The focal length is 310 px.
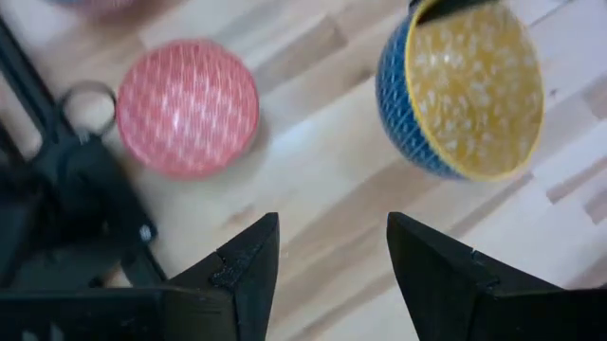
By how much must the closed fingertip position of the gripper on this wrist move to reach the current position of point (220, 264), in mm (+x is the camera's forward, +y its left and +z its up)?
(-42, 29, -1)

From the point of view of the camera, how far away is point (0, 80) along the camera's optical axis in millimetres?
310

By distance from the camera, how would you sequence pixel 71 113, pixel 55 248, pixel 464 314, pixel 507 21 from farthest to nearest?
1. pixel 71 113
2. pixel 55 248
3. pixel 507 21
4. pixel 464 314

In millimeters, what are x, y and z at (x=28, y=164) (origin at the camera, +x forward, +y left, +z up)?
(287, 262, 9)

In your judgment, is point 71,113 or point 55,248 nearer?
point 55,248

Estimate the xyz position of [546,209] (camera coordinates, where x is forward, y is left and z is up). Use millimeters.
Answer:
(323, -256, -39)

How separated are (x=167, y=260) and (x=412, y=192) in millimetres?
262

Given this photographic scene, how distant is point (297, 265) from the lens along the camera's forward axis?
0.32m

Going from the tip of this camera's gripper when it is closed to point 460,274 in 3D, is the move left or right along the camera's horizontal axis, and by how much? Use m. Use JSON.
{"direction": "right", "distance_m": 0.022}

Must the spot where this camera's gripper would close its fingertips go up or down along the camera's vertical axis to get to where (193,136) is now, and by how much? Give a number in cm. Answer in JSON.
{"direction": "up", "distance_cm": 5.1}

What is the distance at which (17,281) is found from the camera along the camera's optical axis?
28.8 centimetres

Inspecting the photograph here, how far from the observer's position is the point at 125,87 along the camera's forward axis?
266mm

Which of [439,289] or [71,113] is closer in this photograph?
[439,289]

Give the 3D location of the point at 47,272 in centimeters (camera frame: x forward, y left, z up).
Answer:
(29.1, 24.7, -9.5)

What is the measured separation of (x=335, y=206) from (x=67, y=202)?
0.25 meters

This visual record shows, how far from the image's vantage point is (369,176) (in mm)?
321

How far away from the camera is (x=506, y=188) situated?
32.3 cm

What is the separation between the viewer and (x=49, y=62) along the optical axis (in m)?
0.32

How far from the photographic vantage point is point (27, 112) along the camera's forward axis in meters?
0.31

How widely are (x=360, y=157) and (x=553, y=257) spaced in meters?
0.23

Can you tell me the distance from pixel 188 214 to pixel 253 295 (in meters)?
0.27

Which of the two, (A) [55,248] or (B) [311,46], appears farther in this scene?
(B) [311,46]

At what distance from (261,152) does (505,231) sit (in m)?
0.27

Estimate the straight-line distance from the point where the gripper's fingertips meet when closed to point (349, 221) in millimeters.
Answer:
214

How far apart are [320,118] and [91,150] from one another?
0.22 m

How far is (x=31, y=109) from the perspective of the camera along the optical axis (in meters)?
0.31

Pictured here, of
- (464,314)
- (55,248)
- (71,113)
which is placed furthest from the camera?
(71,113)
